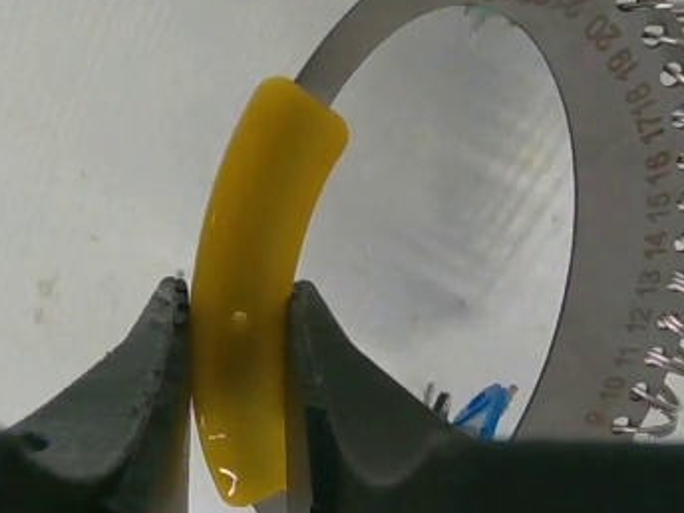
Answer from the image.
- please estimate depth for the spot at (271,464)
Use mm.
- About 143 mm from the camera.
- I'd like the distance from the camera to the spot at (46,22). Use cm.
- Roughly 25.8 cm from the viewpoint.
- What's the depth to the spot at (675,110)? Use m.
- Looks like 0.162 m.
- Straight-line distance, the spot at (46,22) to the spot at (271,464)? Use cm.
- It's about 18.9 cm.
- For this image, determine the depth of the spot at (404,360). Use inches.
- The depth is 11.4 in.
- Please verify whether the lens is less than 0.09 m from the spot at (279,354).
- no
